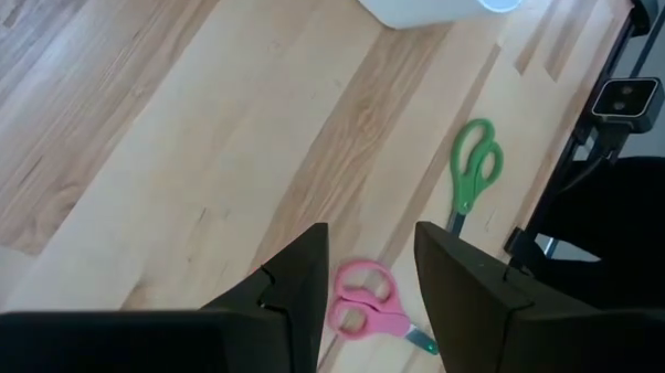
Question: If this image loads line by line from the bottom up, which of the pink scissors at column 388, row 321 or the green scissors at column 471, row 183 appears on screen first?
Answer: The pink scissors

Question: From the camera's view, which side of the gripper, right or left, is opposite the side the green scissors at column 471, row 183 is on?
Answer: Left

